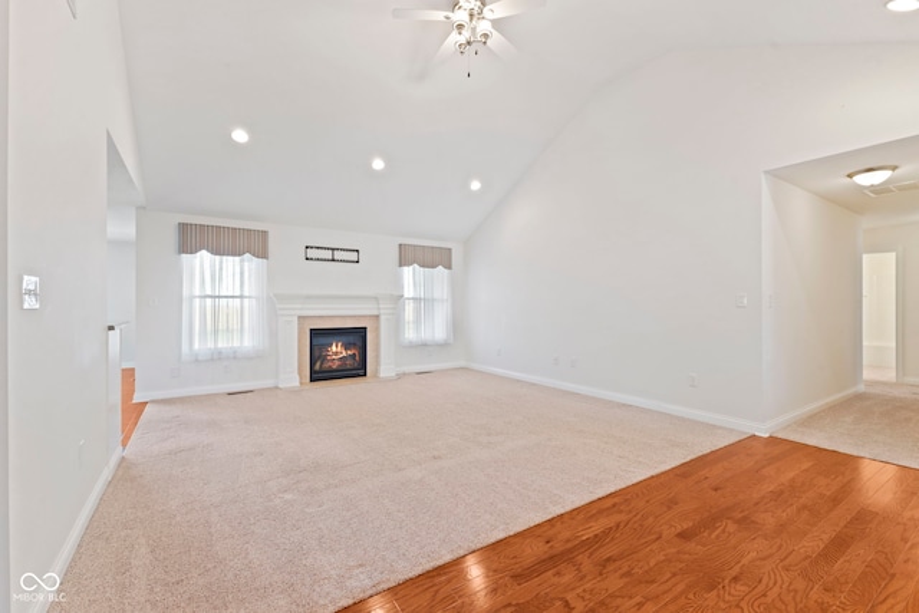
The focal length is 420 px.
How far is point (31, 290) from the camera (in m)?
1.584
